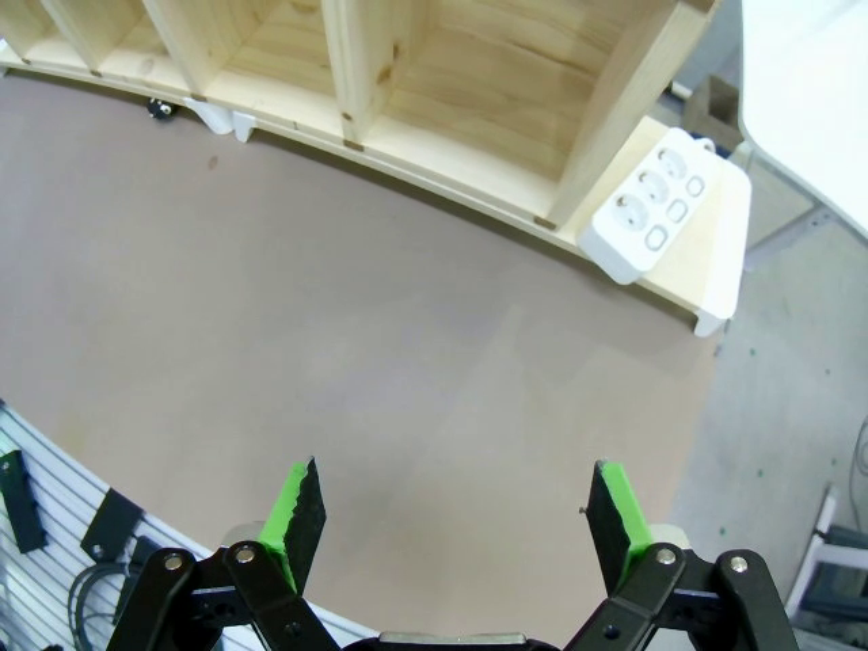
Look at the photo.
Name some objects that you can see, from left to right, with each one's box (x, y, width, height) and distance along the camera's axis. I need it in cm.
wooden shelf unit: [0, 0, 719, 255]; 44.4 cm
black metal bracket: [80, 488, 64, 75]; 51.7 cm
small black wheel: [146, 98, 32, 23]; 48.3 cm
white power strip: [578, 129, 142, 156]; 40.3 cm
cardboard box: [682, 76, 63, 76]; 147.3 cm

